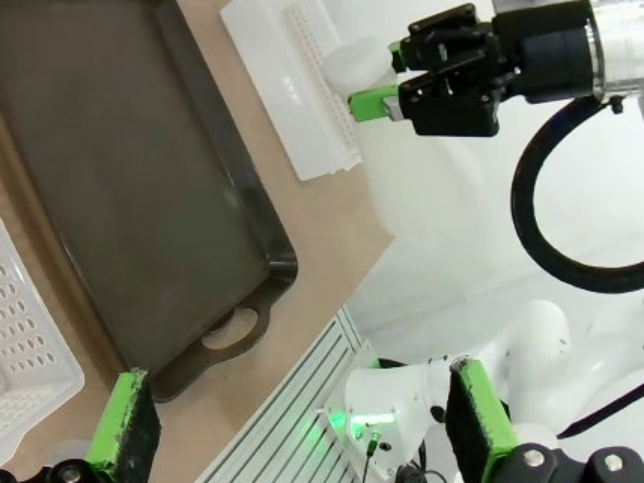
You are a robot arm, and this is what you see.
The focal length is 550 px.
Determine whether the dark tray located at (x=125, y=151) or the spot at pixel (x=241, y=91) is closer to the camera.
(A) the dark tray located at (x=125, y=151) (B) the spot at pixel (x=241, y=91)
A
Please report the distance between the lens and the spot at pixel (x=324, y=32).
(A) 852 mm (B) 555 mm (C) 1308 mm (D) 2008 mm
A
Compute the norm of the vector from the dark tray located at (x=125, y=151) to the spot at pixel (x=94, y=321).
(A) 93 mm (B) 303 mm (C) 168 mm
C
From where this photo was taken, how far away is the spot at pixel (x=68, y=407)?
(A) 359 mm (B) 90 mm (C) 180 mm
A
Tell me the distance from the viewpoint to the spot at pixel (x=291, y=458).
(A) 1671 mm (B) 792 mm (C) 375 mm (D) 178 mm
B
Relative to the camera, is the spot at pixel (x=345, y=221) nearer than the spot at pixel (x=110, y=27)?
(A) No (B) Yes
A
